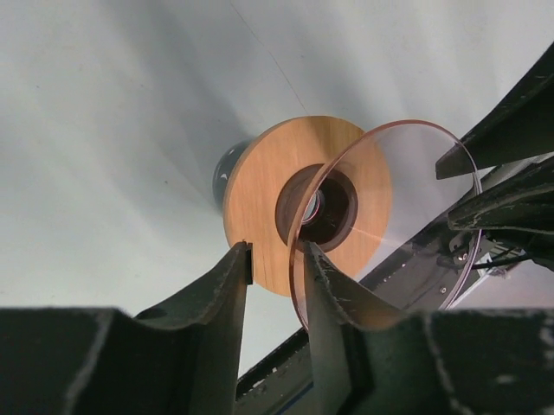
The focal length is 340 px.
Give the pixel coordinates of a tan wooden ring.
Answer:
(260, 186)

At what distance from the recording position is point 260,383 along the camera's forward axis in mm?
409

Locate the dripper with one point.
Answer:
(407,200)

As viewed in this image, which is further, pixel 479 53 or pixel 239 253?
pixel 479 53

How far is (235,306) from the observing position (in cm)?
9.8

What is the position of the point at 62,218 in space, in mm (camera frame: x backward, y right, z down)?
(-294, -190, 7)

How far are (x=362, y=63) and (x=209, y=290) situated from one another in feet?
1.125

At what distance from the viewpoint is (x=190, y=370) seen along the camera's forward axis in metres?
0.056

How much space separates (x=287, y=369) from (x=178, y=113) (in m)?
0.324

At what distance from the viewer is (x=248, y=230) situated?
206mm

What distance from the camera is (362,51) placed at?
1.181ft

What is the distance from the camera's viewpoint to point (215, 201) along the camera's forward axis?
33.9 centimetres

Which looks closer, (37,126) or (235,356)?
(235,356)

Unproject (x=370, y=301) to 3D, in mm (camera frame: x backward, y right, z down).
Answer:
(-84, 23, 23)

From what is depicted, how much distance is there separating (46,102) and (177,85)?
10.5 cm

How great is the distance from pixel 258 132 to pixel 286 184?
5.83 inches

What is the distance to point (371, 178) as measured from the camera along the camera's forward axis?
0.227 meters

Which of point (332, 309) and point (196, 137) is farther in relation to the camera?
point (196, 137)

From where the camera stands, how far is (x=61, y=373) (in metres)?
0.031
